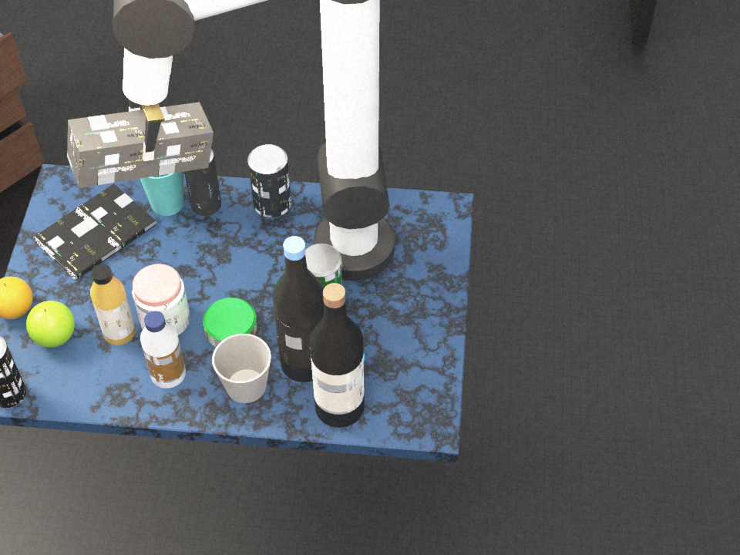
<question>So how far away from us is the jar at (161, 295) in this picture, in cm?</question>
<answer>about 188cm</answer>
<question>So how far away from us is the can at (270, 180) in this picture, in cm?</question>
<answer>about 202cm</answer>
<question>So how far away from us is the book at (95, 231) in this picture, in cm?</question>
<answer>about 207cm</answer>
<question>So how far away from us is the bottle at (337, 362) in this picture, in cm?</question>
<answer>about 171cm</answer>
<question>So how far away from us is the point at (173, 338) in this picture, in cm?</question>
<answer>about 182cm</answer>
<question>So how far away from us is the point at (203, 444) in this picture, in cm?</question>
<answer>about 258cm</answer>
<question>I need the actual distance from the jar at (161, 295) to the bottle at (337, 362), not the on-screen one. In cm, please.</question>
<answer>about 34cm</answer>
